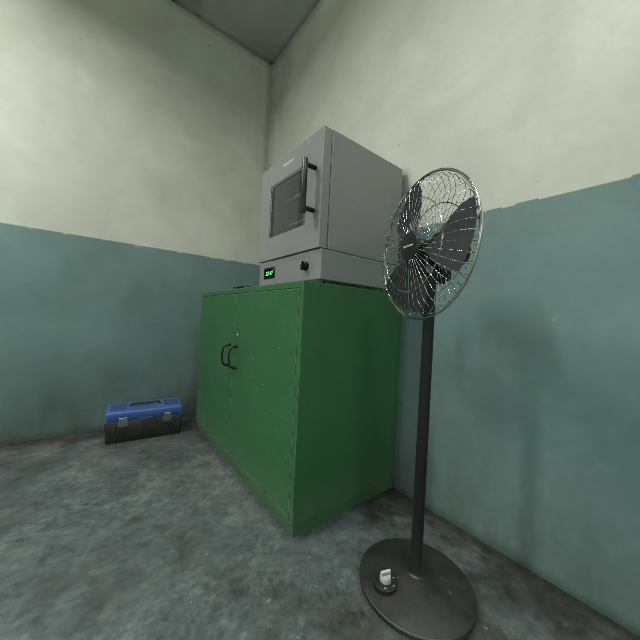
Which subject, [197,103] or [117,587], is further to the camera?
[197,103]

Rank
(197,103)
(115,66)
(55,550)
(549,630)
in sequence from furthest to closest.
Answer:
(197,103), (115,66), (55,550), (549,630)

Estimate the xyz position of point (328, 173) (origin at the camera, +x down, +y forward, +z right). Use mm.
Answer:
(-544, 1073, 32)

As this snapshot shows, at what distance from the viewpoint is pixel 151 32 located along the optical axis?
1922 millimetres

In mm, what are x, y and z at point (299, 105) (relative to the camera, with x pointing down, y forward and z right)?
(-1558, 2100, -149)

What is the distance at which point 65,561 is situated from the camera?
2.867 ft

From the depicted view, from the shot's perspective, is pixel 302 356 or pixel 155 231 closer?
pixel 302 356

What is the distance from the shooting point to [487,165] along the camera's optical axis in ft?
3.50

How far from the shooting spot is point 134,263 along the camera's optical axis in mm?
1910

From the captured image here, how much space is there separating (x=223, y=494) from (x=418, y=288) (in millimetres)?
1158

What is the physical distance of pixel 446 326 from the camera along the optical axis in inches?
46.05

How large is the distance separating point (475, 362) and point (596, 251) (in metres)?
0.48

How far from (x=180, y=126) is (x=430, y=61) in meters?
1.69

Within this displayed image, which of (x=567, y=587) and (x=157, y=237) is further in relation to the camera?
(x=157, y=237)

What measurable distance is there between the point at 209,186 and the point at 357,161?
57.99 inches

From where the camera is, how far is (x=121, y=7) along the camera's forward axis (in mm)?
1819

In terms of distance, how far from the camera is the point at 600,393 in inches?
31.88

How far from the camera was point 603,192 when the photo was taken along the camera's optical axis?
2.687 feet

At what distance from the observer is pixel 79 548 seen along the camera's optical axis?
3.029 feet

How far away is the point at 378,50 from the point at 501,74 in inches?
30.99

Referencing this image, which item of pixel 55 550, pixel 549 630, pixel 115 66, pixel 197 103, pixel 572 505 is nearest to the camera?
pixel 549 630

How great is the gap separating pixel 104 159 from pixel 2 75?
519 millimetres

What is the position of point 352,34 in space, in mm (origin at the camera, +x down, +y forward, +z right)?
(-1654, 1675, 188)
